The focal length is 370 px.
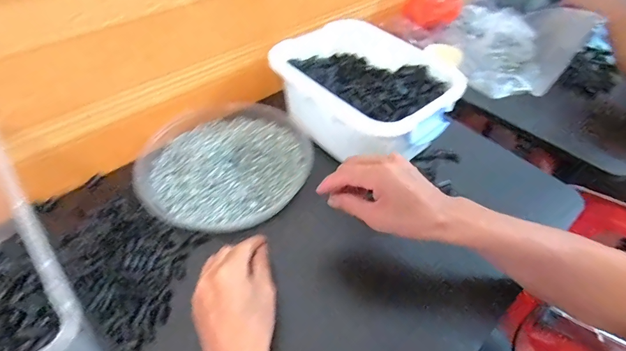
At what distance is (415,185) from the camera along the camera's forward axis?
14.00 inches

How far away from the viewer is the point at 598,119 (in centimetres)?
76.3

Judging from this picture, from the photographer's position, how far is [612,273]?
1.089 feet

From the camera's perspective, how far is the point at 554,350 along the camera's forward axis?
65.1 centimetres

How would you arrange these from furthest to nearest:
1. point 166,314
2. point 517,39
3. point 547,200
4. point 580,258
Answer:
point 517,39 > point 547,200 > point 166,314 > point 580,258

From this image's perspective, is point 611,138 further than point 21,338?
Yes

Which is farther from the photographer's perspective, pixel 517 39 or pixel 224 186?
pixel 517 39

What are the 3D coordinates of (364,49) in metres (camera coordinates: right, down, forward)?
(0.088, -0.213, 0.610)

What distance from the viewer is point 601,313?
0.355 meters

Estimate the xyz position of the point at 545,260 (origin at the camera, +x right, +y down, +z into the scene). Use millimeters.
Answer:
(232, 84, 352)

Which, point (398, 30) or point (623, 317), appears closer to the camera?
point (623, 317)

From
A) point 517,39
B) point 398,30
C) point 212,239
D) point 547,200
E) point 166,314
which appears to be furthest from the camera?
point 398,30

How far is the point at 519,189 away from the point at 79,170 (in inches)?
25.52

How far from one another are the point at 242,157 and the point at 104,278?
221 mm

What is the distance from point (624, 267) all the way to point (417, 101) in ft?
1.003

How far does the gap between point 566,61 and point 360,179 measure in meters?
0.786

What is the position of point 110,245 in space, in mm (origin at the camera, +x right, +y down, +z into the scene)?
(-245, 85, 459)

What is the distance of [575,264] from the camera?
0.343 meters

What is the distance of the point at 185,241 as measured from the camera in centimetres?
45.9

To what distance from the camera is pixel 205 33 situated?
25.29 inches

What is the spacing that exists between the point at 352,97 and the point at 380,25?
0.353m

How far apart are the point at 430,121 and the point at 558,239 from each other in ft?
0.681

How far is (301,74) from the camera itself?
0.505 metres
